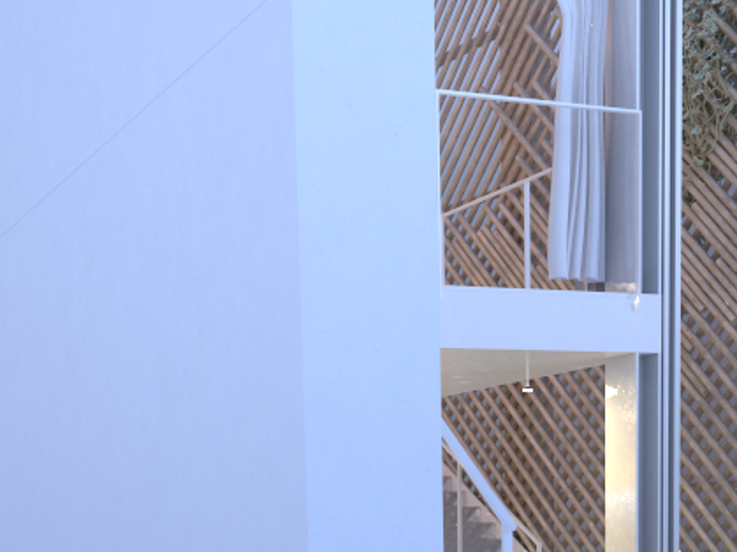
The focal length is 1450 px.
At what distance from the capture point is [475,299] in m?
4.16

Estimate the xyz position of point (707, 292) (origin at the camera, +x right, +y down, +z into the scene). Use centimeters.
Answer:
(146, 10, 663)

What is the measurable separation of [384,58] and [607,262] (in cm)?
272

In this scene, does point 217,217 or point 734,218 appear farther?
point 734,218

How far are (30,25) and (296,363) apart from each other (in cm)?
137

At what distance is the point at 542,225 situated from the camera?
7591 mm

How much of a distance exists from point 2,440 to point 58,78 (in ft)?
2.75

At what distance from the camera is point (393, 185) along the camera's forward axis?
1.90 m

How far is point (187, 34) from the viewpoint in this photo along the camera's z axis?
219 cm

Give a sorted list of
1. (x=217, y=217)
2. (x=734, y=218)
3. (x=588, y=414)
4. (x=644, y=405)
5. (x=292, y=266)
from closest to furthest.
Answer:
1. (x=292, y=266)
2. (x=217, y=217)
3. (x=644, y=405)
4. (x=734, y=218)
5. (x=588, y=414)

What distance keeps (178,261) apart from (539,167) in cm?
568

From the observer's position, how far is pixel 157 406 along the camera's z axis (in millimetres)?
2283

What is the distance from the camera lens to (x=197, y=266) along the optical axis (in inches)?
84.1

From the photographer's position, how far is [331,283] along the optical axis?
1843mm

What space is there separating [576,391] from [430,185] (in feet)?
17.9

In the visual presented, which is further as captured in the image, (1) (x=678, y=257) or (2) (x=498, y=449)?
(2) (x=498, y=449)

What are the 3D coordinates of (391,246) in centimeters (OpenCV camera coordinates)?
(3, -3, 189)

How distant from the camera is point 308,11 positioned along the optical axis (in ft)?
6.19

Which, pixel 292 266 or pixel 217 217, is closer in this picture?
pixel 292 266

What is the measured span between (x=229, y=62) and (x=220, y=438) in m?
0.48

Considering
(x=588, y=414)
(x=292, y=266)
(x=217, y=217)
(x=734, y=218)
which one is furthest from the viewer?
(x=588, y=414)

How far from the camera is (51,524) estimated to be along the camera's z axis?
284cm

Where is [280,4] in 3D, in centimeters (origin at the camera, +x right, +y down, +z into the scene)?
(-11, -30, 191)
